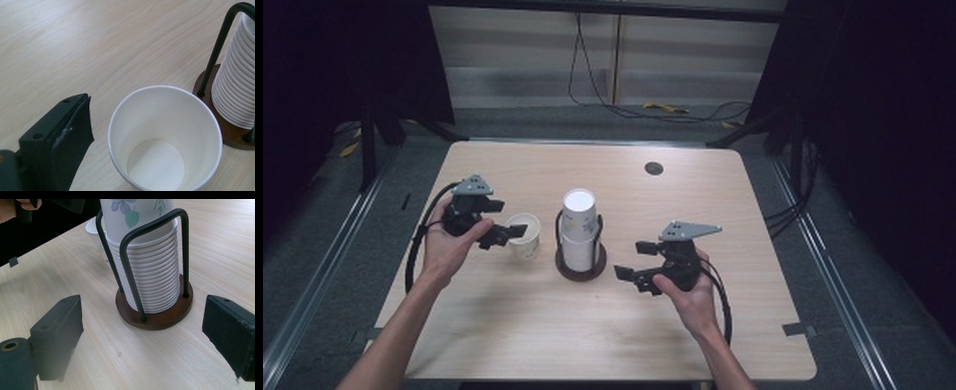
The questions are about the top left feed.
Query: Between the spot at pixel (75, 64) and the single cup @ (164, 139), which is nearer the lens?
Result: The single cup @ (164, 139).
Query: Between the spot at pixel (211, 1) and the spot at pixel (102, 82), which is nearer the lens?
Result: The spot at pixel (102, 82).
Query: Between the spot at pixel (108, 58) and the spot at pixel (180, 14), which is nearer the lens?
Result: The spot at pixel (108, 58).
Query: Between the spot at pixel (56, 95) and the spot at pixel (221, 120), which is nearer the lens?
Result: The spot at pixel (221, 120).
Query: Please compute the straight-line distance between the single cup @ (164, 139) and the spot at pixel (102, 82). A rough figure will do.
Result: 98 mm.
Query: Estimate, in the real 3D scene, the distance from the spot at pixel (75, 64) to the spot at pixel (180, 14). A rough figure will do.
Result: 173 mm.
